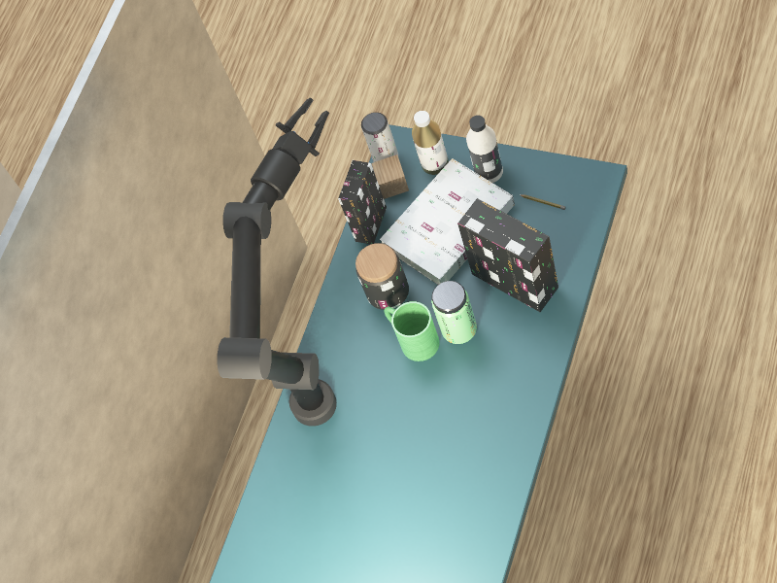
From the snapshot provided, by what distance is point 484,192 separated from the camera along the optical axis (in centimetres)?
298.0

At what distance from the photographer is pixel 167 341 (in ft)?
10.41

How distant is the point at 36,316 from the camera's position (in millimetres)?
2660

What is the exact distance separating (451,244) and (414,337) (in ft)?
0.80

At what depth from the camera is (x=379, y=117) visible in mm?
2989

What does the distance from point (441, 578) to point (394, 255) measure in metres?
0.60

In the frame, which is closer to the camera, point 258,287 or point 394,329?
point 258,287

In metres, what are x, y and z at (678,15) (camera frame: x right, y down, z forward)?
(0.755, -0.720, 3.957)

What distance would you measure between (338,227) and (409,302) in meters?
1.05

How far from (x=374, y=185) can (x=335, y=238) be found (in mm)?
890

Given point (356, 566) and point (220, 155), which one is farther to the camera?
point (220, 155)

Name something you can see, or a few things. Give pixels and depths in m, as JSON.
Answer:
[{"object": "can", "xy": [379, 136], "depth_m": 2.985}, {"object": "bottle", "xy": [484, 150], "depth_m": 2.924}]

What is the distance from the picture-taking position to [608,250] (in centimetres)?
366.9

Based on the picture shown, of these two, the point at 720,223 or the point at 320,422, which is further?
the point at 720,223

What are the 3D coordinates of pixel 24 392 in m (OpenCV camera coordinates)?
(-0.640, 0.177, 2.672)

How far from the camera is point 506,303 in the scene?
289.4cm

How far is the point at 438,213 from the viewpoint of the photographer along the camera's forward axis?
2.98 meters

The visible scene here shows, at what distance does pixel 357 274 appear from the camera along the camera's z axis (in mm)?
2862
